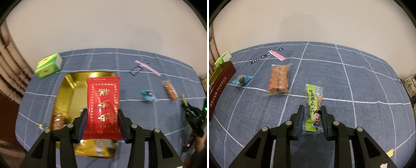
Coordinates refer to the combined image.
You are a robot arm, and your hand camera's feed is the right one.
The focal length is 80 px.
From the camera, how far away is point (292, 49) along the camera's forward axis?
0.265 m

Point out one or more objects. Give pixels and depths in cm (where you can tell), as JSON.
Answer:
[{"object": "orange cracker packet", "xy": [279, 78], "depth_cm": 14.7}, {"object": "blue wrapped candy", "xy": [242, 80]}, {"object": "cloth", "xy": [351, 77], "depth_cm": 18.2}, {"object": "pink strip", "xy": [276, 55], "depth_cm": 24.1}, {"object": "green snack packet", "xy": [314, 103], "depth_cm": 11.9}]

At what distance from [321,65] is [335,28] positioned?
0.225 metres

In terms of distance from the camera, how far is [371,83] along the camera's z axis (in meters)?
0.173

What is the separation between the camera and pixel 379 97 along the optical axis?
14.4cm

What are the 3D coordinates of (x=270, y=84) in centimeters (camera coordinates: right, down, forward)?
(-8.2, -0.7, 13.9)

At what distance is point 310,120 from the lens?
0.104m

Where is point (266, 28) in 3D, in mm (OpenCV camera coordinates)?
(-238, -310, 278)

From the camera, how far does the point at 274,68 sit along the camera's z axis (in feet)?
0.558

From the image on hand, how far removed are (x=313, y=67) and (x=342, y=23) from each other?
0.865ft

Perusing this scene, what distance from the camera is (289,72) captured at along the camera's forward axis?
0.180 m

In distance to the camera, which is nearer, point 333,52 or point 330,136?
point 330,136

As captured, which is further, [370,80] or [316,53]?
[316,53]

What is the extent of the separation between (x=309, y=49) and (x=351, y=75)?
6.85 inches

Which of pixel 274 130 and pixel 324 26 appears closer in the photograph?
pixel 274 130

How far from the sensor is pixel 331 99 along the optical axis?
0.142m

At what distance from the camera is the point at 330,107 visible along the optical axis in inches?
5.17

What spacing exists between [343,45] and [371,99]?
0.947 ft
